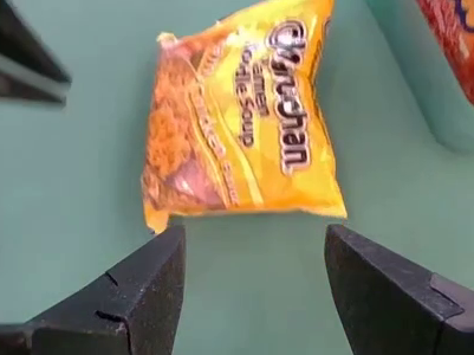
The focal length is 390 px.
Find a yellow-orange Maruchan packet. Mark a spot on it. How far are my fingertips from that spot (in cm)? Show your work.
Where the fingertips would meet: at (265, 247), depth ≈ 10.9 cm
Yellow-orange Maruchan packet: at (239, 150), depth ≈ 20.6 cm
Ahead = object depth - fingertip depth = 20.6 - 10.9 = 9.7 cm
Right of the fingertips ≈ -0.5 cm
Down from the fingertips ≈ -3.5 cm
Straight-line distance = √(ahead² + right² + down²) = √(9.7² + (-0.5)² + (-3.5)²) = 10.3 cm
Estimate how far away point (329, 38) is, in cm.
26.0
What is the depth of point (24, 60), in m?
0.20
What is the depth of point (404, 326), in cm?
6.8
